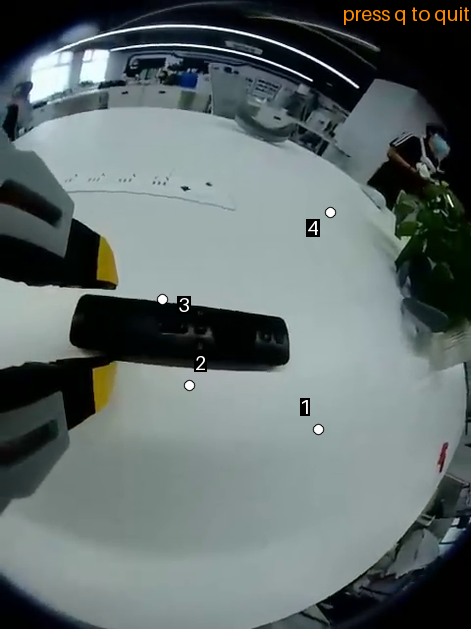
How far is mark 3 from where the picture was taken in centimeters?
15.4
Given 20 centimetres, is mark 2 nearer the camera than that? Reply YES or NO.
YES
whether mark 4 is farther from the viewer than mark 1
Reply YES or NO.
YES
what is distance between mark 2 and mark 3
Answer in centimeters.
6.7
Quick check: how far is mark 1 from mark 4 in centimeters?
35.8
